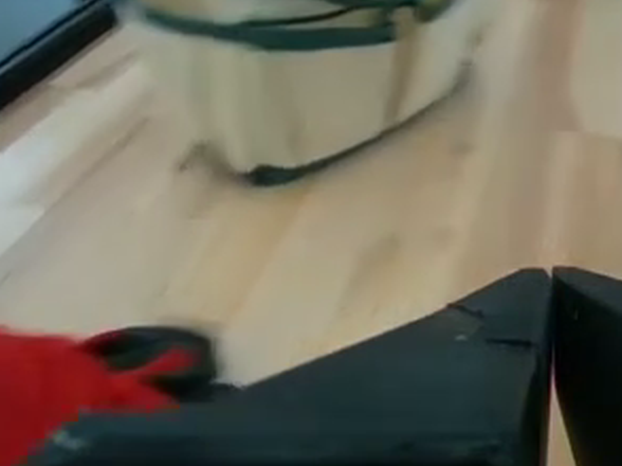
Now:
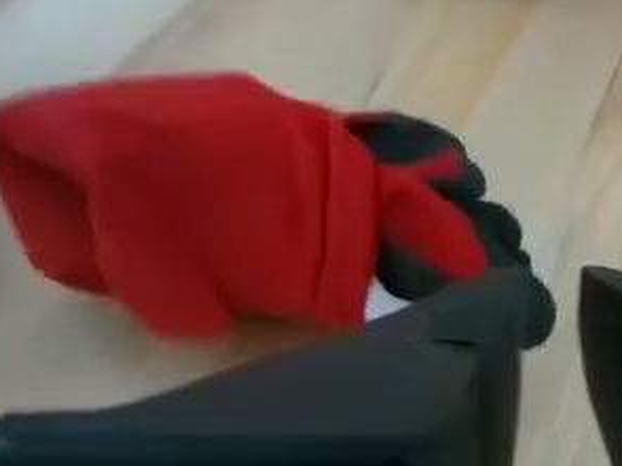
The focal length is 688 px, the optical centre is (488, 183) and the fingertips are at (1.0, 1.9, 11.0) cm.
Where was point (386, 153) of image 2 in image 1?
[116, 363]
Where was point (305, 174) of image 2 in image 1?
[34, 396]
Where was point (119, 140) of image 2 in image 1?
out of view
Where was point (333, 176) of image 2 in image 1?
[58, 393]
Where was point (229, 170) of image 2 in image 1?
out of view
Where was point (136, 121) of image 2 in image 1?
out of view
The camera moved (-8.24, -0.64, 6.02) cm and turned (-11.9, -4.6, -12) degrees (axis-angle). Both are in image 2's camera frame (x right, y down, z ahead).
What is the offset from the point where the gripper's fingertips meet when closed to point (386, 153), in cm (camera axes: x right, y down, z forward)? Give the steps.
In image 1: (116, 363)
Lens distortion: small
Without the rotation = (116, 363) rotated by (11.9, 4.6, 12) degrees = (178, 143)
Shift in x = 178 - 386 = -208 px
Pixels from centre = 178 - 488 = -310 px
Depth = (focal length * move right - pixels from centre * move ahead) / shift = (688 * (-8.24) - (-310) * 6.02) / (-208) = (-5669.12 - (-1866.2)) / (-208) = -3802.92 / (-208) = 18.3 cm
Right of the camera = (x - centre x) * depth / focal length = (386 - 488) * 18.3 / 688 = -2.7 cm
Down from the camera = (y - centre y) * depth / focal length = (153 - 183) * 18.3 / 688 = -0.8 cm
Offset = (right, down, depth) - fingertips = (-2.7, -0.8, 18.3) - (1.0, 1.9, 11.0) = (-3.7, -2.7, 7.3) cm
Between the fingers? no
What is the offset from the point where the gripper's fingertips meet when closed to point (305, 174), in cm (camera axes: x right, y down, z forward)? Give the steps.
In image 1: (34, 396)
Lens distortion: small
Without the rotation = (34, 396) rotated by (11.9, 4.6, 12) degrees = (103, 157)
Shift in x = 103 - 305 = -202 px
Pixels from centre = 103 - 488 = -385 px
Depth = (focal length * move right - pixels from centre * move ahead) / shift = (688 * (-8.24) - (-385) * 6.02) / (-202) = (-5669.12 - (-2317.7)) / (-202) = -3351.42 / (-202) = 16.6 cm
Right of the camera = (x - centre x) * depth / focal length = (305 - 488) * 16.6 / 688 = -4.4 cm
Down from the camera = (y - centre y) * depth / focal length = (174 - 183) * 16.6 / 688 = -0.2 cm
Offset = (right, down, depth) - fingertips = (-4.4, -0.2, 16.6) - (1.0, 1.9, 11.0) = (-5.4, -2.1, 5.6) cm
Between the fingers? no
